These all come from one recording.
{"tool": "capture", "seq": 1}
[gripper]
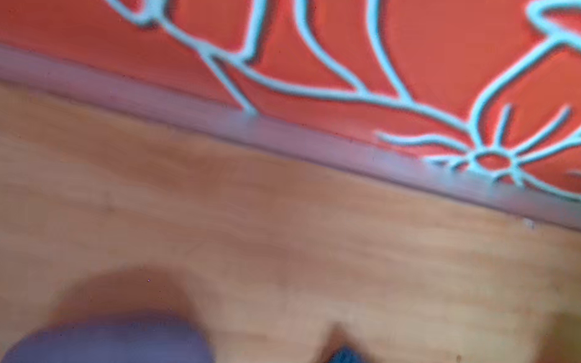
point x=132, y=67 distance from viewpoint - 242 mm.
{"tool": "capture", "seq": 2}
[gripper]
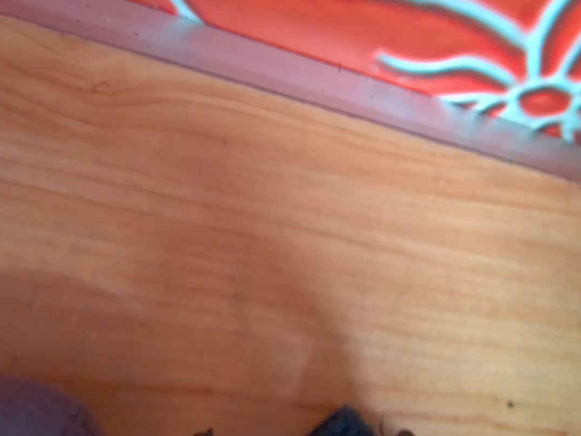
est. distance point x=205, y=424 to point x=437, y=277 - 87 mm.
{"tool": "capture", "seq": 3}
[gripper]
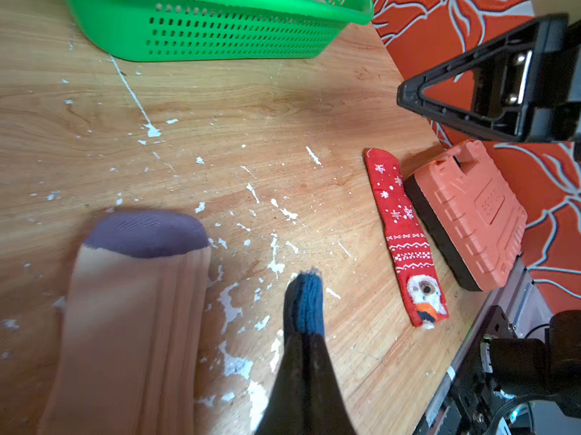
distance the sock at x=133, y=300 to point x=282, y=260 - 118 mm.
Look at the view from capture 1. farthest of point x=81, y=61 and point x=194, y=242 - Point x=81, y=61.
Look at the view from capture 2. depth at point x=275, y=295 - 110 mm.
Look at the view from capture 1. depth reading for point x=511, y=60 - 194 mm.
